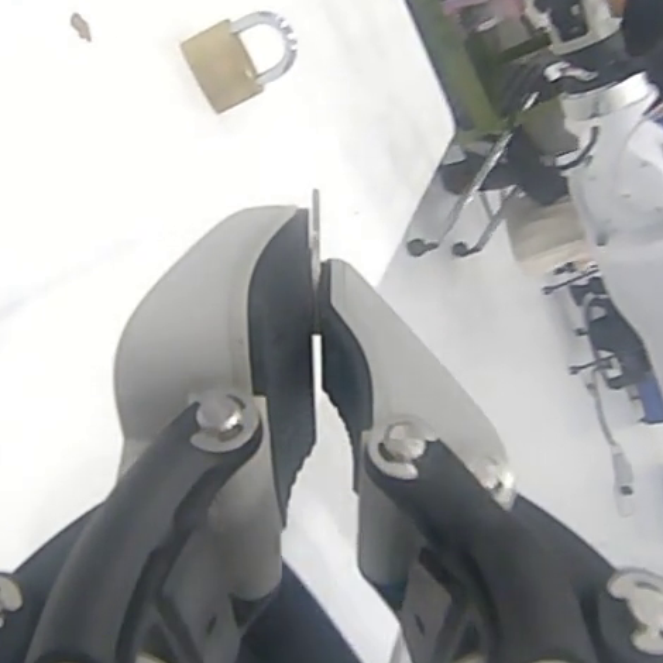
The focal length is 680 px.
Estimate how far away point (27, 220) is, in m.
0.258
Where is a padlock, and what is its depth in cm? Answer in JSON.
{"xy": [239, 59], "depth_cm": 37.6}
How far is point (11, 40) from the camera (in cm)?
27.4
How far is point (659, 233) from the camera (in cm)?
59.3
